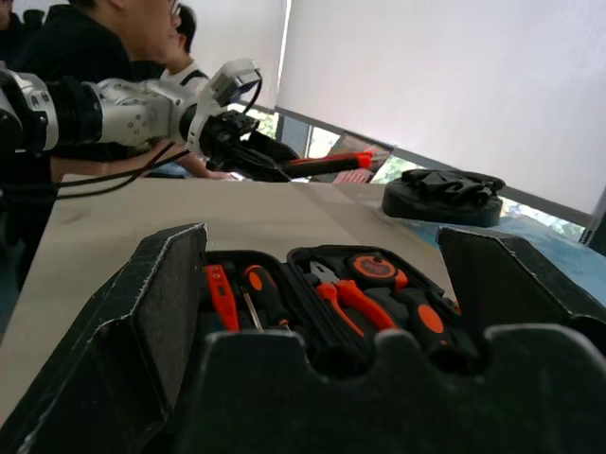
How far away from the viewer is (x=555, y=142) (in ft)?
2.647

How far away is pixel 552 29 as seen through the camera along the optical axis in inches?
31.44

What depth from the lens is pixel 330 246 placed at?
16.91 inches

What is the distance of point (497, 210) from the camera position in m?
0.607

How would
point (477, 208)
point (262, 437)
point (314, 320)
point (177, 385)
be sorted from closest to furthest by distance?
point (262, 437) < point (177, 385) < point (314, 320) < point (477, 208)

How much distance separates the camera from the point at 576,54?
76.7 cm

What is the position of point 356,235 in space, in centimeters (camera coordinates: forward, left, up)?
(55.5, -8.4, -1.7)

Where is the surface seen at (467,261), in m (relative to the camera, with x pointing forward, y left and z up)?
(0.089, -0.040, -0.009)

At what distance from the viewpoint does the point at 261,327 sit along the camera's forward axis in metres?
0.294

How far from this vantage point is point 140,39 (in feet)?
2.818

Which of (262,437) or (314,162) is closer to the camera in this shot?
(262,437)

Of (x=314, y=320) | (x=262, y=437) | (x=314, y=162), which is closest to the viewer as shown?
(x=262, y=437)

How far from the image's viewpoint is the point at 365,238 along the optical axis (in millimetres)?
548

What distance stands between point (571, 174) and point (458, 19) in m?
0.498

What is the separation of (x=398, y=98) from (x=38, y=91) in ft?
3.398

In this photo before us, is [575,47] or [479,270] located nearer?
[479,270]

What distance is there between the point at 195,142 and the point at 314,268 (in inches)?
7.40

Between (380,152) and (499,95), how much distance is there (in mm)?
315

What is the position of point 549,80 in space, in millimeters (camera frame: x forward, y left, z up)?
(811, -545, 312)

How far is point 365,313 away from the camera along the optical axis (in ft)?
1.094

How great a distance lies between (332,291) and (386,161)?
0.880 metres
